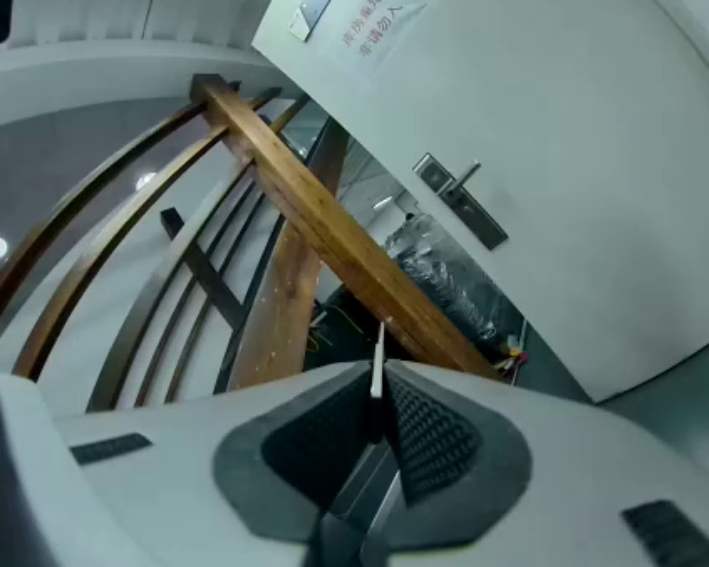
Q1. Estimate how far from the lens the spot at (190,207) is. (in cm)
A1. I'd say 212.4 cm.

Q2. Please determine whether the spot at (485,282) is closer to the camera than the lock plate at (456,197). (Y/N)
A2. N

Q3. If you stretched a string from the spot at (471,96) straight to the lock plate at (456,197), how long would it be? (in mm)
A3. My estimate is 282 mm.

